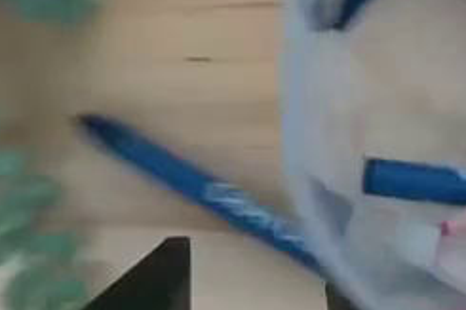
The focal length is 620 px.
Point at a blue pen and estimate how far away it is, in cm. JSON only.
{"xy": [183, 187], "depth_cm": 14.8}
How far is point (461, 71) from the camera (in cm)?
14.1
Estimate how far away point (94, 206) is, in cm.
15.5
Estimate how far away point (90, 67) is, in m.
0.155
